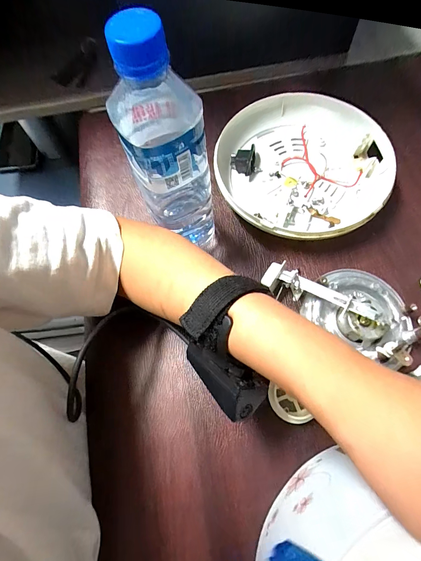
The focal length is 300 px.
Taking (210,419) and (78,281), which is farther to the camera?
(210,419)

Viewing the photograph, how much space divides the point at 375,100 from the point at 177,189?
1.346ft

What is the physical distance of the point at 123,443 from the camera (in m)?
0.29

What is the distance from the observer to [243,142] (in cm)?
40.6

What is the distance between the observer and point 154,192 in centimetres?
25.2

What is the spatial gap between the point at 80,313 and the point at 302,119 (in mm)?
373

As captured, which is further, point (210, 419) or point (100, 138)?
point (100, 138)

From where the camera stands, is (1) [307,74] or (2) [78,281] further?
(1) [307,74]

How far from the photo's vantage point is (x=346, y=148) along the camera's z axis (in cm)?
38.4

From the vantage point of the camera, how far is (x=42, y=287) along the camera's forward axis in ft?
0.69

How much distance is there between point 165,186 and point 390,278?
266 millimetres

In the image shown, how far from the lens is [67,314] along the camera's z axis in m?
0.25

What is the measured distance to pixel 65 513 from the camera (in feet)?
0.72

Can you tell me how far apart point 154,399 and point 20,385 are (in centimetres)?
12.7

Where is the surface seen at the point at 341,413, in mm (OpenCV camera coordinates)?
(61, 62, 138)

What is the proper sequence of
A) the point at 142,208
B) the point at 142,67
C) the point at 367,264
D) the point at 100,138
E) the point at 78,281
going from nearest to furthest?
the point at 142,67
the point at 78,281
the point at 367,264
the point at 142,208
the point at 100,138

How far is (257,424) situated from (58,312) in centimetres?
20.5

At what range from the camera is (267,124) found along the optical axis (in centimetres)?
40.9

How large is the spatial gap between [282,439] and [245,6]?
47.6cm

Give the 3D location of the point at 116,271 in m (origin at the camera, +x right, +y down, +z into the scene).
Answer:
(-0.079, -0.008, 0.248)

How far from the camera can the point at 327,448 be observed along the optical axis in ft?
0.89

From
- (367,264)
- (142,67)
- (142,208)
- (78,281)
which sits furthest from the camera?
(142,208)

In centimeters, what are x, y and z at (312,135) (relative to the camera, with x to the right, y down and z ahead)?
(13.6, -19.4, 39.7)
